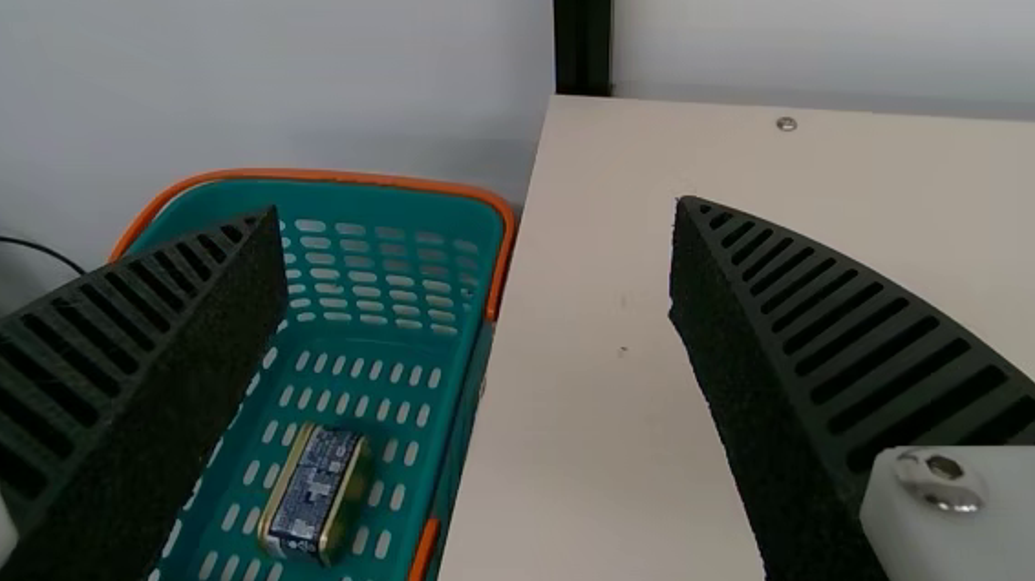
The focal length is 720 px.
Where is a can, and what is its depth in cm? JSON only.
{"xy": [317, 490], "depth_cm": 52.3}
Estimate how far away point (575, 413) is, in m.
0.367
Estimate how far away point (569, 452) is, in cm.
35.4
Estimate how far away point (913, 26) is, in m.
0.518
